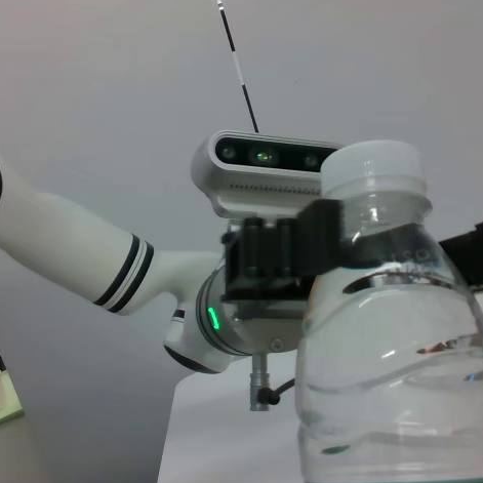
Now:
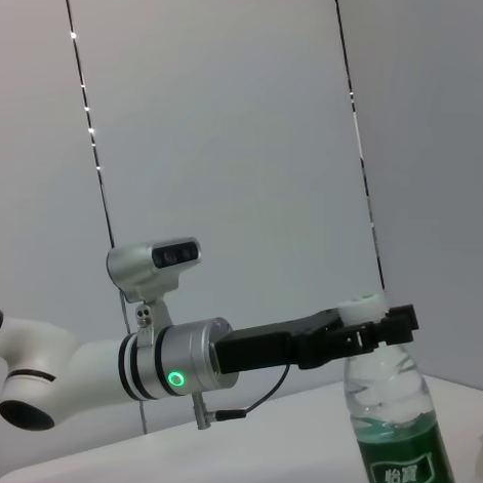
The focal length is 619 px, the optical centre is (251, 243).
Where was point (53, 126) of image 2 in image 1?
[179, 13]
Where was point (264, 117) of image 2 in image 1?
out of view
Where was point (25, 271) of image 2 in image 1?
[173, 180]
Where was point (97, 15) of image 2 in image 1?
out of view
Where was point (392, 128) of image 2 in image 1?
out of view
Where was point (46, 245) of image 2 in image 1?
[190, 150]
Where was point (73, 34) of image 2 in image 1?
out of view
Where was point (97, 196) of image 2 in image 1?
[237, 88]
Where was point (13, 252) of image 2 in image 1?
[159, 162]
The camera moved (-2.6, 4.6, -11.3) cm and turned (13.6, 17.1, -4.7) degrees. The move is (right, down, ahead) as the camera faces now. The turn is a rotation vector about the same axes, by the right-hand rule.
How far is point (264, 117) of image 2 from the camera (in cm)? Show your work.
Same point in image 1: out of view, so can't triangulate
Depth ~ 94.6 cm
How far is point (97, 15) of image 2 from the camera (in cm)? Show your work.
Same point in image 1: out of view, so can't triangulate
Depth ~ 86.9 cm
